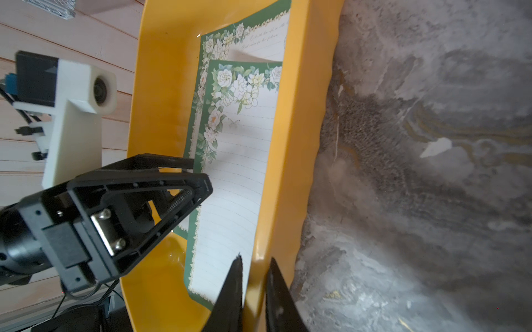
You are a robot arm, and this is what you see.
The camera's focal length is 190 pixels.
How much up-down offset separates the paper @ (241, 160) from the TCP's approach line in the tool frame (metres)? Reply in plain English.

0.010 meters up relative to the gripper axis.

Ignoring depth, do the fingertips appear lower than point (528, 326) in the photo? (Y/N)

N.

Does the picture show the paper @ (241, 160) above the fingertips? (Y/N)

Y.

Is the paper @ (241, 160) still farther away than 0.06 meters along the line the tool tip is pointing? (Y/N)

Y

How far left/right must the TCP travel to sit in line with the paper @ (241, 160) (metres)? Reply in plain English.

0.015 meters left to line up with the paper @ (241, 160).

